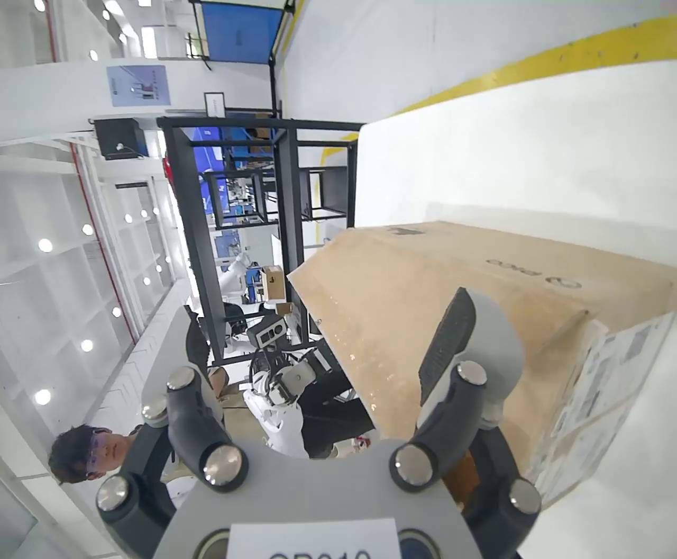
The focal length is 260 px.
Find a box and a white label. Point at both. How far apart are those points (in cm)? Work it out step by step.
Box: at (560, 299), depth ≈ 12.5 cm
White label: at (353, 538), depth ≈ 4.5 cm
Gap across the image ≈ 12.2 cm
Depth gap = 12.5 − 4.5 = 8.0 cm
Straight-line distance = √(gap across the image² + depth gap²) = √(12.2² + 8.0²) = 14.6 cm
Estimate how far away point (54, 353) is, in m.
3.31
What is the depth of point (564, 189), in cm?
24.1
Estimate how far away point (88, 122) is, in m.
2.54
